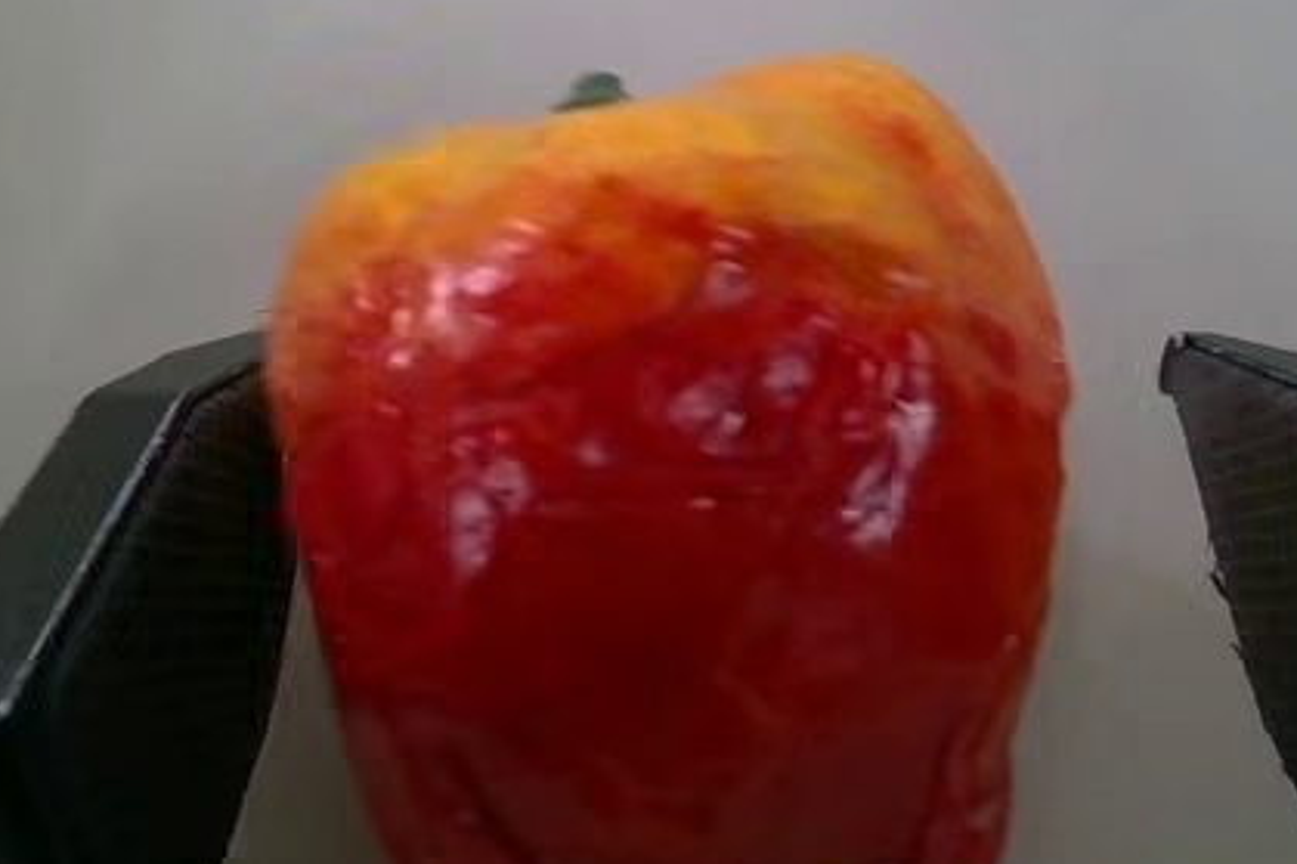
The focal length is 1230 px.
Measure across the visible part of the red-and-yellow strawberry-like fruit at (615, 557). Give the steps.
Physical size ≈ 4.5 cm
Opposite edges: (301, 557), (1054, 557)
Size in pixels = 1054 − 301 = 753 px
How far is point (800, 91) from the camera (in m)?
0.09
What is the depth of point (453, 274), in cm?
6.9
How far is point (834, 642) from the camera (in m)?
0.06
